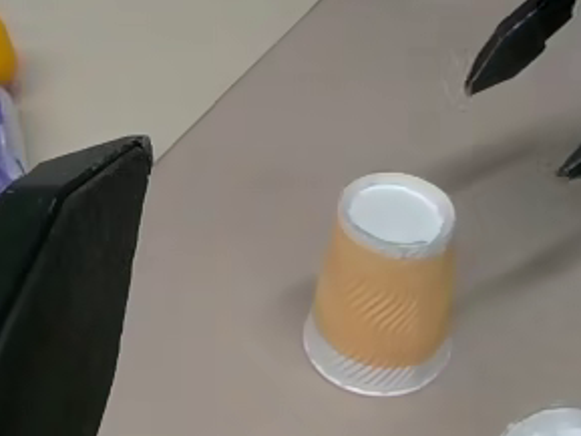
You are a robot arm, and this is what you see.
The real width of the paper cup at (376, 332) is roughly 5.8 cm.
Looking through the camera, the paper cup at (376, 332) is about 34.2 cm away.
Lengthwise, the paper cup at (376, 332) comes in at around 9.9 cm.
